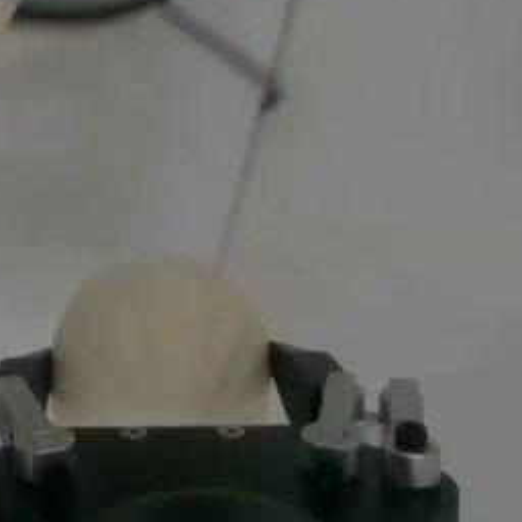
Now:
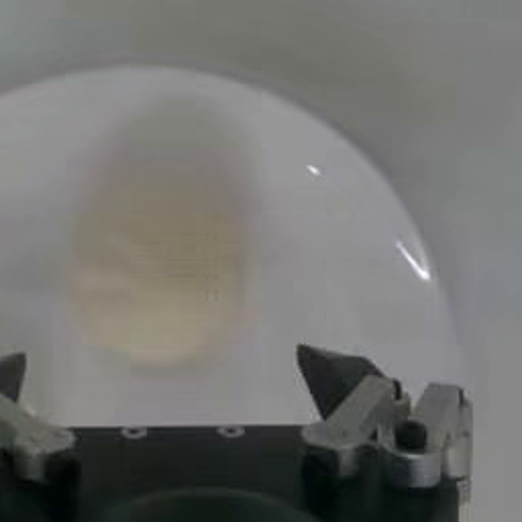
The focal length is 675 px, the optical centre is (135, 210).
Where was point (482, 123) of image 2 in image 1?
[4, 242]
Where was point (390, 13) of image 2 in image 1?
out of view
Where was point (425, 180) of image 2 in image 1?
out of view
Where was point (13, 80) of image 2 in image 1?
out of view
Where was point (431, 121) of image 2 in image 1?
out of view
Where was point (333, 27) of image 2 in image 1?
out of view
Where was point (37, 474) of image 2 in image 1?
on the gripper
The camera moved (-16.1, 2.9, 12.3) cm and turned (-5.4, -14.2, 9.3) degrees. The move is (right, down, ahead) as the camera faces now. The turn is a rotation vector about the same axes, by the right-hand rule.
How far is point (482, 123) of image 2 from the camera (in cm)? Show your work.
Match in image 1: (4, 242)
Lens distortion: small
Corrected for the turn = (4, 242) rotated by (5.4, 14.2, -9.3) degrees = (174, 185)
Shift in x = 174 − 482 = -308 px
Pixels from centre = 174 − 135 = 39 px
Depth = (focal length × move right − pixels from centre × move ahead) ÷ shift = (675 × (-16.1) − 39 × 12.3) ÷ (-308) = (-10867.5 − 479.7) ÷ (-308) = -11347.2 ÷ (-308) = 36.8 cm
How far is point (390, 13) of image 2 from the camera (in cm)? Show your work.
Match in image 1: out of view, so can't triangulate
Estimated depth ≈ 34.7 cm
